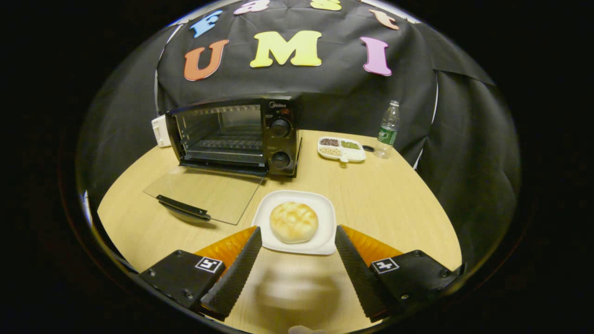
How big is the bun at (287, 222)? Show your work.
Physical span: about 7.5 cm
Edge pixels: (269, 222), (318, 222)
Span in the image = 318 - 269 = 49 px
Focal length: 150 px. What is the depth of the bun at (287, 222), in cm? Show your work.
Distance = focal length * physical span / span in the image = 150 * 7.5 / 49 = 23.0 cm
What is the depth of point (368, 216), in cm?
26.9
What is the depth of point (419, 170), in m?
0.749
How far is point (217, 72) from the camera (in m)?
0.517
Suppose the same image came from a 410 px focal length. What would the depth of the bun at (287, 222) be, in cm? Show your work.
Distance = focal length * physical span / span in the image = 410 * 7.5 / 49 = 62.8 cm
